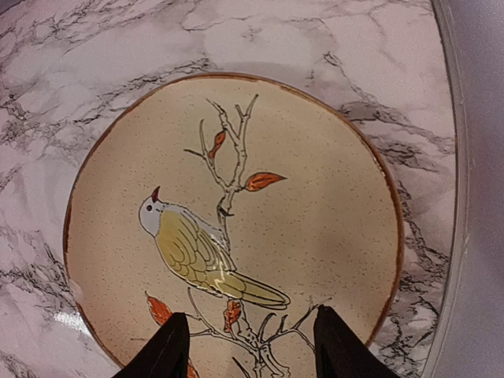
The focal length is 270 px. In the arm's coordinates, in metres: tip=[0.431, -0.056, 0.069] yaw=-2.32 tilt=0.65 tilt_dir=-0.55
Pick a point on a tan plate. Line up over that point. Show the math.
Tan plate: pixel (279, 220)
Where the gripper would land: (263, 294)
Gap right in the image ~ 0.009 m
Gap up in the image ~ 0.042 m
Image right, in the arm's axes = (cos(yaw), sin(yaw)) = (cos(-2.32), sin(-2.32)) = (-0.681, -0.732)
Image up, in the arm's axes = (-sin(yaw), cos(yaw)) = (0.732, -0.681)
Move = gap right * image right + gap up * image up = 0.009 * (-0.681, -0.732) + 0.042 * (0.732, -0.681) = (0.025, -0.035) m
New position = tip + move = (0.431, -0.056) + (0.025, -0.035) = (0.456, -0.091) m
Length of the move = sqrt(0.025**2 + (-0.035)**2) = 0.043 m
Lined up already (within 0.02 m)? 0.043 >= 0.02, so no
